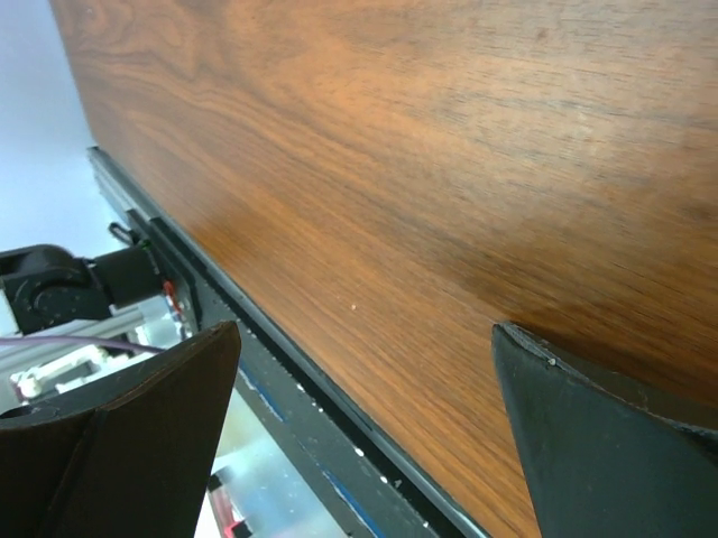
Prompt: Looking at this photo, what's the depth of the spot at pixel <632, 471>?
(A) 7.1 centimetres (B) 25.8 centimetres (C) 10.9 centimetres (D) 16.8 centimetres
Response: A

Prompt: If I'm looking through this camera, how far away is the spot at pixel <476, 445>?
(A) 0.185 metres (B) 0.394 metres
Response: A

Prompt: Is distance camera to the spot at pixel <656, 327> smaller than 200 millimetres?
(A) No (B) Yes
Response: B

